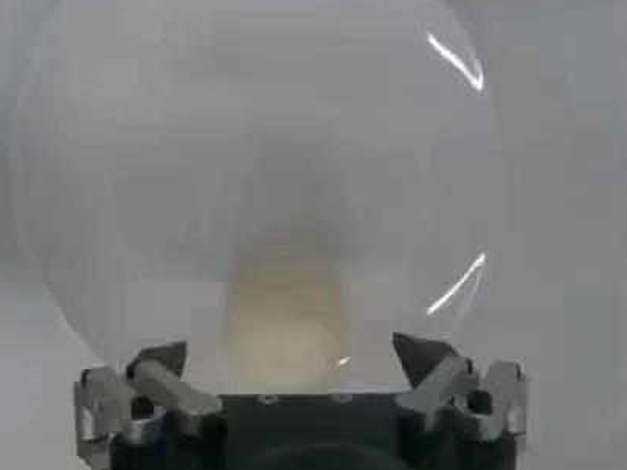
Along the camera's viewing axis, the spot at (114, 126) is 11 in out.
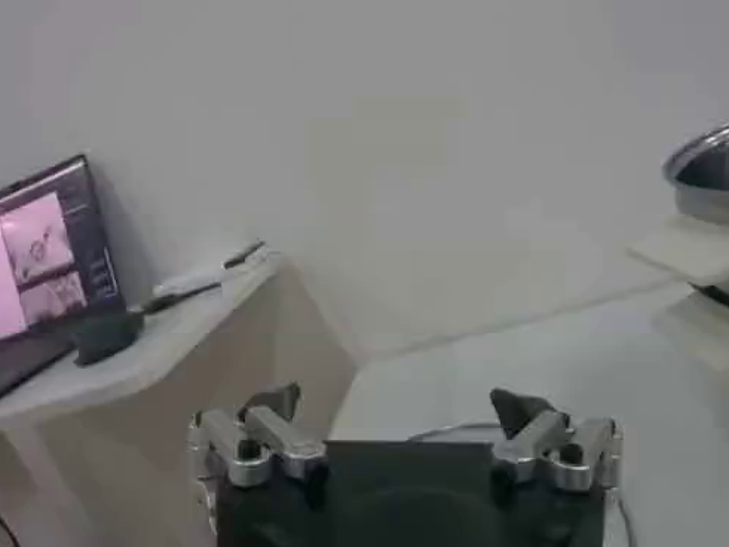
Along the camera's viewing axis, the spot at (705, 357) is 11 in out.
